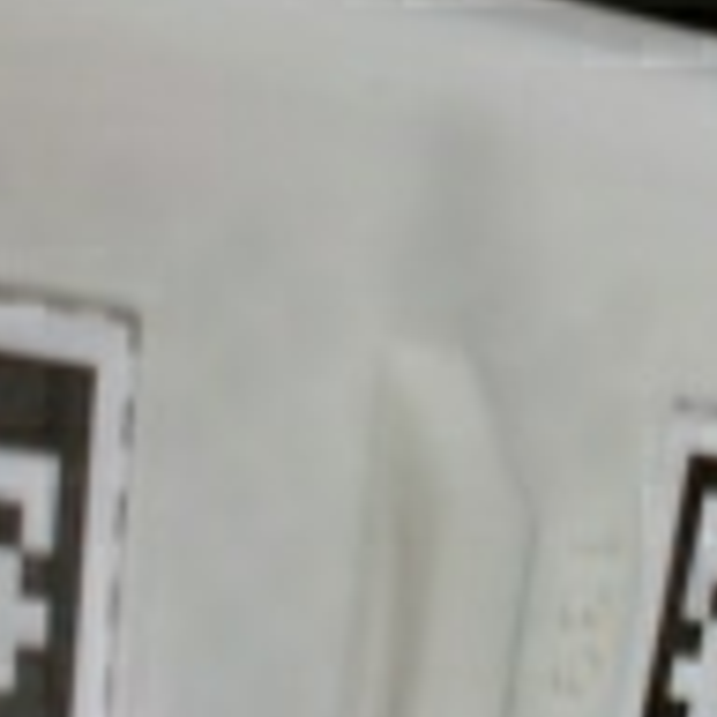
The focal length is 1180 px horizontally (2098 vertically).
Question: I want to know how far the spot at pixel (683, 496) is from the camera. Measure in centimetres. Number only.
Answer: 11.1

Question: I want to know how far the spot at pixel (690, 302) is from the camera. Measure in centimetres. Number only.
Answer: 10.6

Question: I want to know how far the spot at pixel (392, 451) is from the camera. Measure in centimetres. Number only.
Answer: 9.7

